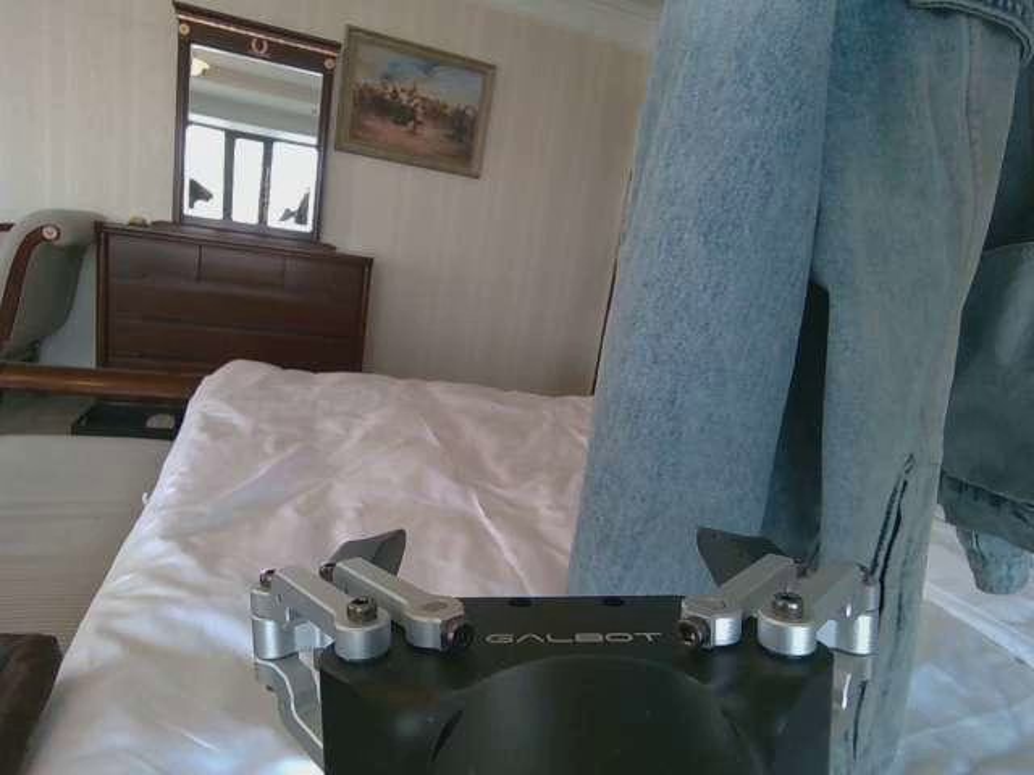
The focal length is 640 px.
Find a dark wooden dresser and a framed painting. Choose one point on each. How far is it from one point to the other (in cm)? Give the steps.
Dark wooden dresser: at (226, 307), depth ≈ 293.0 cm
Framed painting: at (419, 102), depth ≈ 335.2 cm
Offset across the image ≈ 141.0 cm
Depth offset = 335.2 − 293.0 = 42.2 cm
Total distance = √(offset across the image² + depth offset²) = √(141.0² + 42.2²) = 147.2 cm
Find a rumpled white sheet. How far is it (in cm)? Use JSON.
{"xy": [357, 470], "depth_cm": 105.9}
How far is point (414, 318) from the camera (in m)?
3.67
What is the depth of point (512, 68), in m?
3.48
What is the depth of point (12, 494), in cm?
115.6
